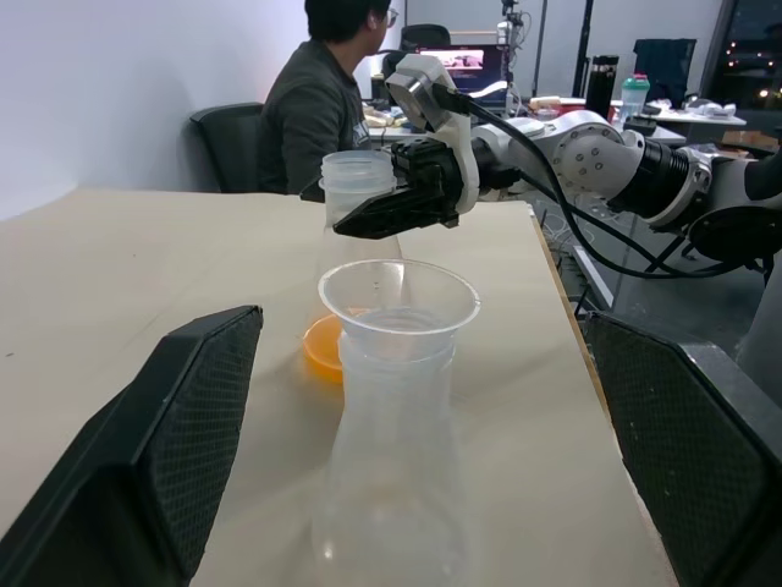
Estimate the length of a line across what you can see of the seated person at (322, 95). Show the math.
Actual size ≈ 17.6 cm
Edge pixels: (272, 86), (361, 102)
Size in the image = sqrt((361 - 272)^2 + (102 - 86)^2) = 90 px
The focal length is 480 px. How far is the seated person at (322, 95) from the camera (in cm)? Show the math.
Depth = focal length * actual size / size in the image = 480 * 17.6 / 90 = 93.9 cm
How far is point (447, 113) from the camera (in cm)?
29.7
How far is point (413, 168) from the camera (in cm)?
30.7
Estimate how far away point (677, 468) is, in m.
0.070
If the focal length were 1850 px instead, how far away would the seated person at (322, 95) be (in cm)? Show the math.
Depth = focal length * actual size / size in the image = 1850 * 17.6 / 90 = 361.8 cm
